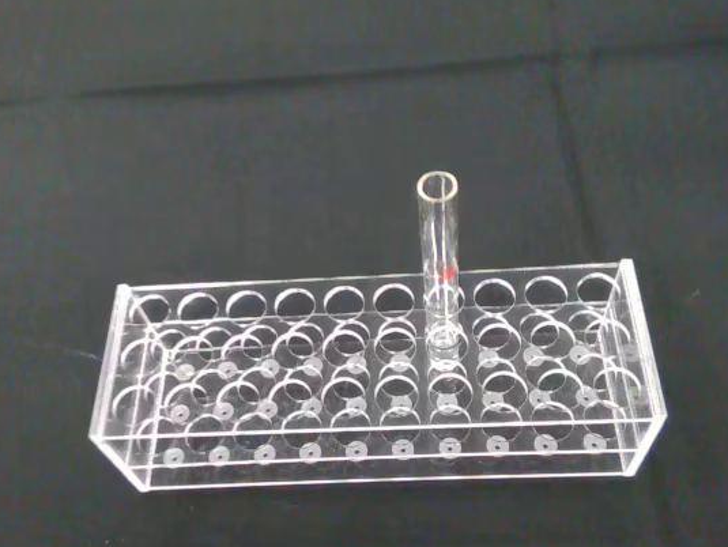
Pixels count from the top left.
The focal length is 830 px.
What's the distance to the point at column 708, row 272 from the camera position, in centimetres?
about 47.0 centimetres
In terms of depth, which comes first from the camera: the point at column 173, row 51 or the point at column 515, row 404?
the point at column 515, row 404
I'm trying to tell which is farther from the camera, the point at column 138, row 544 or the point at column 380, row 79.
the point at column 380, row 79
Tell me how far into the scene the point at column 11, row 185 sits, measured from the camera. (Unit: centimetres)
about 54.7 centimetres
